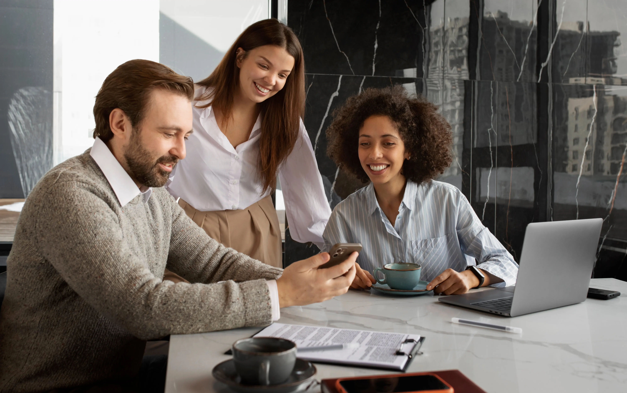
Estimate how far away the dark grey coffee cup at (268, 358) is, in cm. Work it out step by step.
Edges: (233, 359), (296, 359)
True span ≈ 9.2 cm
Span in pixels = 296 − 233 = 63 px
Focal length ≈ 510 px
Depth = focal length × true span ÷ span in pixels = 510 × 9.2 ÷ 63 = 74.5 cm
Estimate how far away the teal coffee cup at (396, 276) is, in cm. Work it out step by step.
Edges: (373, 273), (420, 276)
True span ≈ 13.4 cm
Span in pixels = √((420 − 373)² + (276 − 273)²) = 47 px
Depth = focal length × true span ÷ span in pixels = 510 × 13.4 ÷ 47 = 145.4 cm
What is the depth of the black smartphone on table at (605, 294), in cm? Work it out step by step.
Edges: (587, 290), (620, 295)
True span ≈ 9.4 cm
Span in pixels = √((620 − 587)² + (295 − 290)²) = 33 px
Depth = focal length × true span ÷ span in pixels = 510 × 9.4 ÷ 33 = 145.3 cm
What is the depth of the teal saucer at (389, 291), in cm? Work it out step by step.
Edges: (371, 287), (426, 285)
True span ≈ 15.9 cm
Span in pixels = √((426 − 371)² + (287 − 285)²) = 55 px
Depth = focal length × true span ÷ span in pixels = 510 × 15.9 ÷ 55 = 147.4 cm
